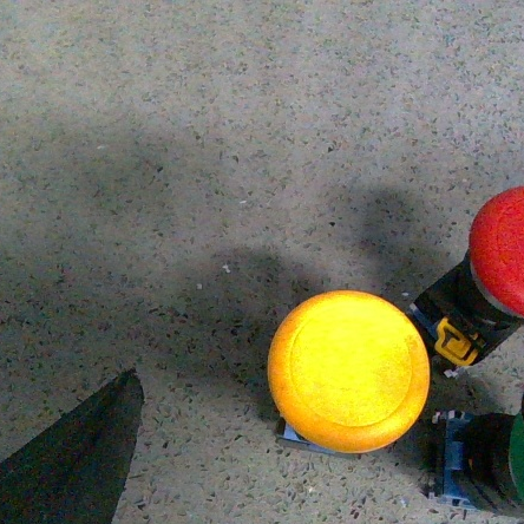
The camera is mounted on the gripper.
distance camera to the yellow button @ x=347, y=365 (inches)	4.1
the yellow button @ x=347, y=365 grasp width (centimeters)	3.7
